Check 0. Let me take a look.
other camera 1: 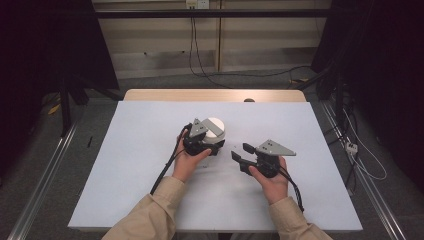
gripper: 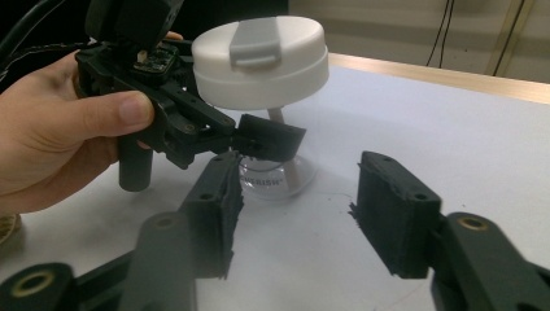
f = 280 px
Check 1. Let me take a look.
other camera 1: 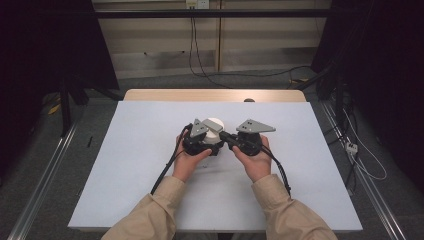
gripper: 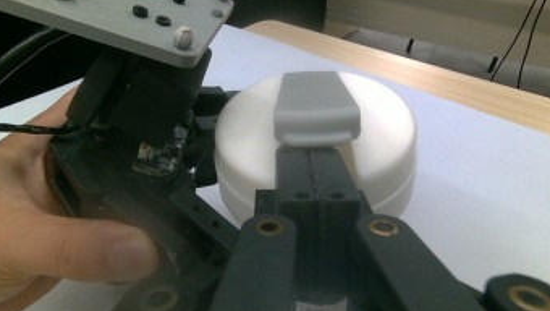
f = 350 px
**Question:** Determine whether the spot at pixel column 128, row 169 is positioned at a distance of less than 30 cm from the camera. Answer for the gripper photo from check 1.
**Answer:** Yep

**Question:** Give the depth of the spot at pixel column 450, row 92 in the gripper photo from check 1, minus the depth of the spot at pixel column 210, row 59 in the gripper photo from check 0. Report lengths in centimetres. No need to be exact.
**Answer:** 25 cm

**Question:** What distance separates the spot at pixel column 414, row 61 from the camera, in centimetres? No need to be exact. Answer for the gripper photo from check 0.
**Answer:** 136 cm

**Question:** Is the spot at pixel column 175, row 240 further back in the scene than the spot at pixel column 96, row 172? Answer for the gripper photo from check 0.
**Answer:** Nope

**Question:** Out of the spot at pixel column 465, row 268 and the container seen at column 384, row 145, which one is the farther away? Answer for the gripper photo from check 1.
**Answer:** The spot at pixel column 465, row 268

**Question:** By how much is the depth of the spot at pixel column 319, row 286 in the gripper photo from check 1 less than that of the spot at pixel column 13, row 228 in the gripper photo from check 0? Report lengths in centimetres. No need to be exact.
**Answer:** 13 cm

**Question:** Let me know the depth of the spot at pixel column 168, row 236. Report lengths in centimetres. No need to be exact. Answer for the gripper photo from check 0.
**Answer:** 6 cm

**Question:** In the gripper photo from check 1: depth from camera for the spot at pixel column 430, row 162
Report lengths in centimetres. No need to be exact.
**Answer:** 28 cm

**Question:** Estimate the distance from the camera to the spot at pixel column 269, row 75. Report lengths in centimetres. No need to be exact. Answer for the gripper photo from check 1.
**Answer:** 41 cm

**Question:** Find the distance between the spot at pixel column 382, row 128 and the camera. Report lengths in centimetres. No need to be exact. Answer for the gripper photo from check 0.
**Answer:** 27 cm

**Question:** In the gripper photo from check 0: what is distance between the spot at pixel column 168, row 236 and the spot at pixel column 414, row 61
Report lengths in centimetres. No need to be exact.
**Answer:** 155 cm

